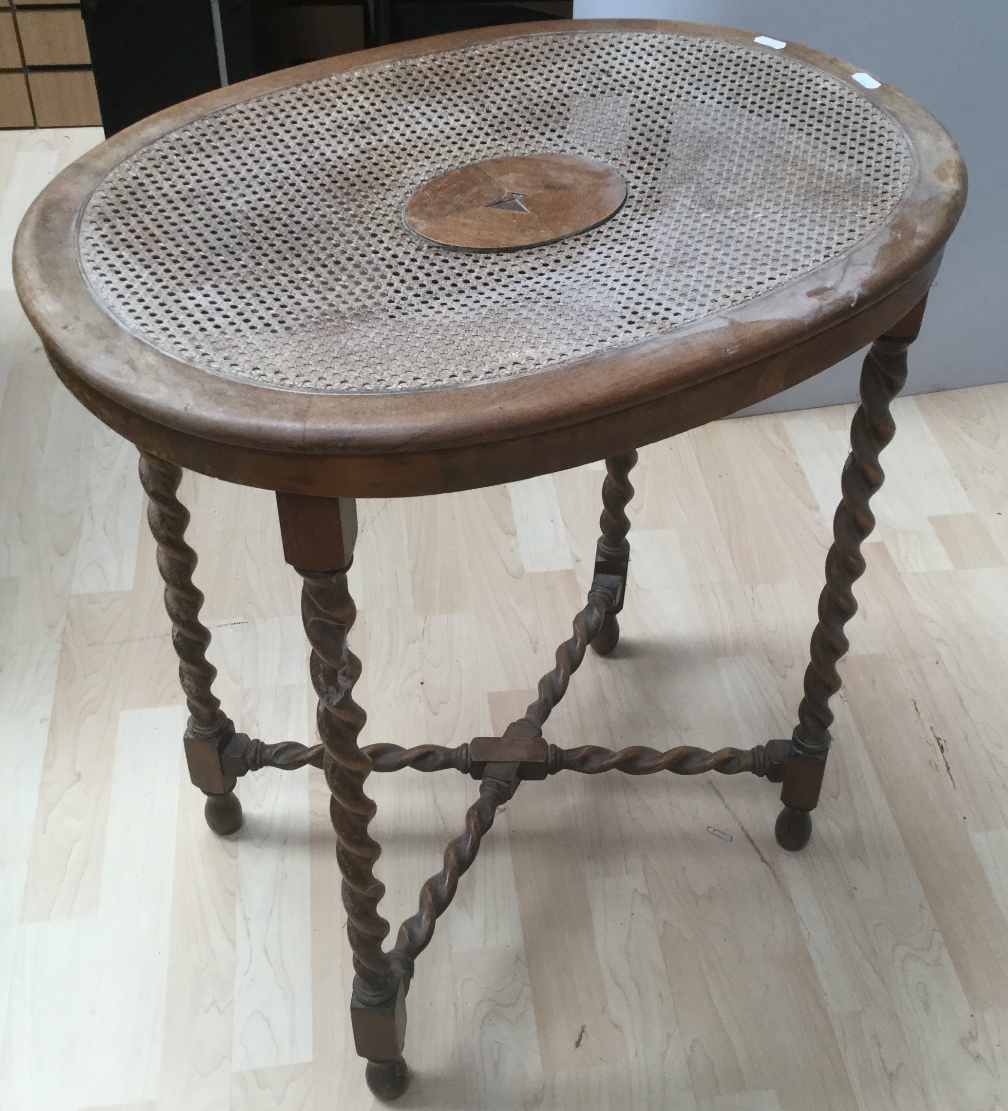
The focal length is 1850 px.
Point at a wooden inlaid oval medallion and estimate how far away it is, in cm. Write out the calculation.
Position in the image: (516, 201)
Edges: (405, 217), (625, 188)
Apparent size = sqrt((625 - 405)^2 + (217 - 188)^2) = 222 px
Actual size: about 18.3 cm
Distance from the camera = focal length * actual size / apparent size = 1850 * 18.3 / 222 = 152.5 cm
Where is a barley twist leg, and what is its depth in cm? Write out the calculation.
Position in the image: (843, 574)
Edges: (789, 846), (922, 303)
Apparent size = sqrt((922 - 789)^2 + (846 - 303)^2) = 559 px
Actual size: about 51.3 cm
Distance from the camera = focal length * actual size / apparent size = 1850 * 51.3 / 559 = 169.8 cm
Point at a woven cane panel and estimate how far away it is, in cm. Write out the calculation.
Position in the image: (419, 312)
Edges: (85, 272), (906, 145)
Apparent size = sqrt((906 - 85)^2 + (272 - 145)^2) = 831 px
Actual size: about 67.2 cm
Distance from the camera = focal length * actual size / apparent size = 1850 * 67.2 / 831 = 149.6 cm
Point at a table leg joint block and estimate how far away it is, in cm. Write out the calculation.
Position in the image: (379, 1021)
Edges: (380, 1060), (393, 973)
Apparent size = sqrt((393 - 380)^2 + (1060 - 973)^2) = 88 px
Actual size: about 7.7 cm
Distance from the camera = focal length * actual size / apparent size = 1850 * 7.7 / 88 = 161.9 cm
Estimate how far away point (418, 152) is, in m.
1.597
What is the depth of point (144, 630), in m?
2.172
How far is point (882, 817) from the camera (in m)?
1.931
